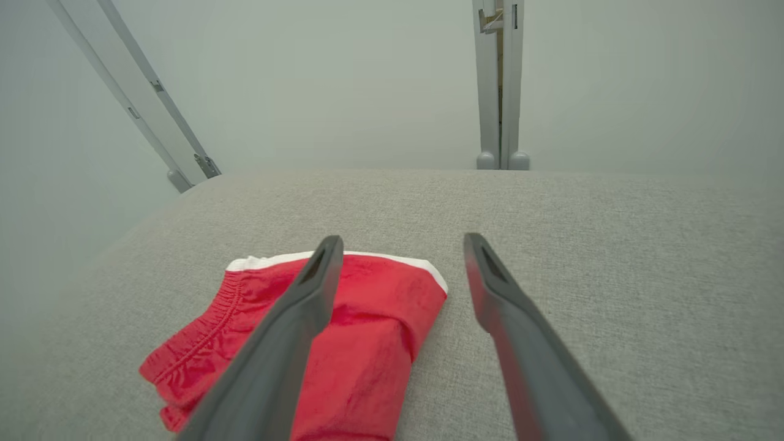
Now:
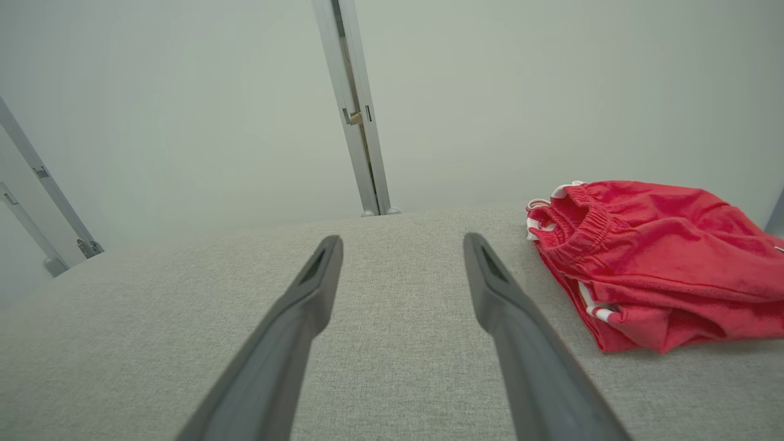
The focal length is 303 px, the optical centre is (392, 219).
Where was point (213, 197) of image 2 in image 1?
[313, 121]
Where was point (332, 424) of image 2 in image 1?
out of view
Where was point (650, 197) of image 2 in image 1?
out of view
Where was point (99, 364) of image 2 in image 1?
hidden
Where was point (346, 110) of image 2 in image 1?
[484, 12]
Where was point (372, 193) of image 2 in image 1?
[496, 129]
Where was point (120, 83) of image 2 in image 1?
out of view
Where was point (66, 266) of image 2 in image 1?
[186, 180]
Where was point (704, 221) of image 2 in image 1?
out of view
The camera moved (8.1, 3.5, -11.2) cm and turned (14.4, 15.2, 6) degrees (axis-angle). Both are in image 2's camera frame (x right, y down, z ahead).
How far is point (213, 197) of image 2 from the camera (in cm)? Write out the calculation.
Same point in image 1: (313, 121)
Lens distortion: small
Without the rotation = (313, 121) rotated by (-14.4, -15.2, -6) degrees = (218, 208)
Disparity in y = 208 - 197 = 11 px
Pixels from centre = 208 - 219 = -11 px
Depth = (focal length * move down - pixels from centre * move ahead) / disparity = (303 * 3.5 - (-11) * (-11.2)) / 11 = (1060.5 - 123.2) / 11 = 937.3 / 11 = 85.2 cm
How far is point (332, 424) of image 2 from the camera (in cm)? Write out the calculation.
Same point in image 1: out of view, so can't triangulate
Depth by eye: about 20.7 cm
